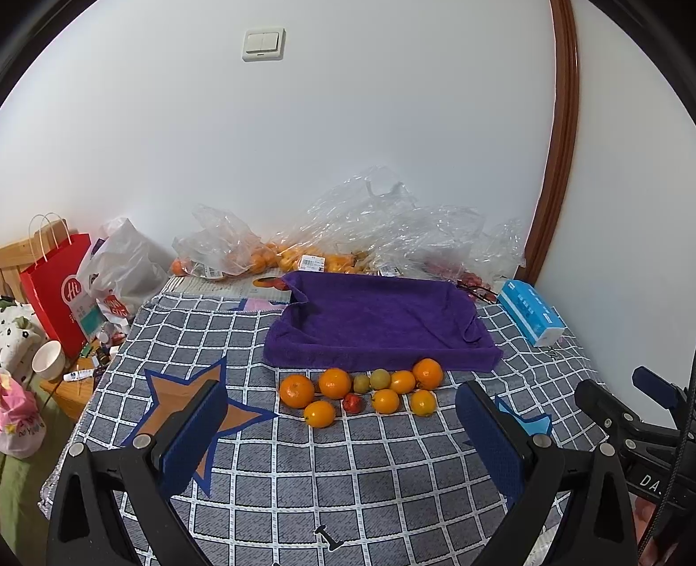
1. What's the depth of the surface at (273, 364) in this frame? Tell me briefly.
Looks like 13.7 in.
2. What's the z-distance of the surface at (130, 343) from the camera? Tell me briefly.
About 12.9 in from the camera.
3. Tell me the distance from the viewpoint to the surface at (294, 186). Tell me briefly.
Maybe 22.9 in.
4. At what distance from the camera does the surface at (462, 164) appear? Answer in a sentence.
It's about 23.1 in away.
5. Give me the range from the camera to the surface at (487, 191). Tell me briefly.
Roughly 24.7 in from the viewpoint.
